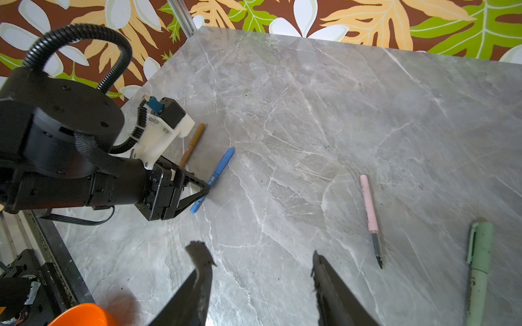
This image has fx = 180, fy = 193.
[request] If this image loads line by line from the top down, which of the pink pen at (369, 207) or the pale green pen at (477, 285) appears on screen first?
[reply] The pink pen.
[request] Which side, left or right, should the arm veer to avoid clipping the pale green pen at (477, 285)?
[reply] Left.
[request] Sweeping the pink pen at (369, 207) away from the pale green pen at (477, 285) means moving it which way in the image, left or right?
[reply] Left.
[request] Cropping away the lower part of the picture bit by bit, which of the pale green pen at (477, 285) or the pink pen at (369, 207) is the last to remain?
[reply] The pink pen.
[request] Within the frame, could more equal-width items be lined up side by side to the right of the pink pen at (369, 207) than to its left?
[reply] No.
